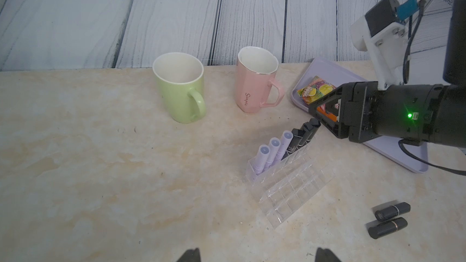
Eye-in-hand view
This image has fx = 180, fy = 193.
The separation between the fingertips and the pink ceramic mug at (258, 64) measures 36.2 cm.
